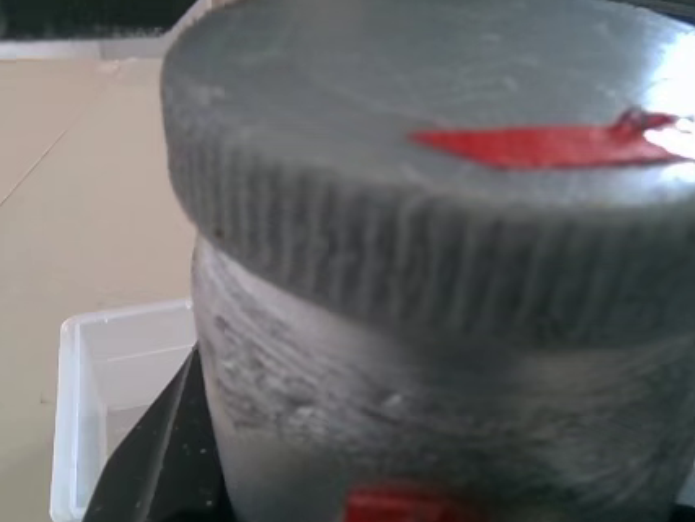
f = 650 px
real distance pixel (220,21) to the small silvery-white cylindrical jar at (459,448): 5.1 cm
pixel (144,500) depth value: 6.0 cm
camera depth of the small silvery-white cylindrical jar at (459,448): 5.6 cm
pixel (113,482) z distance from camera: 6.2 cm
pixel (134,469) distance to camera: 6.4 cm
pixel (220,21) depth value: 7.1 cm
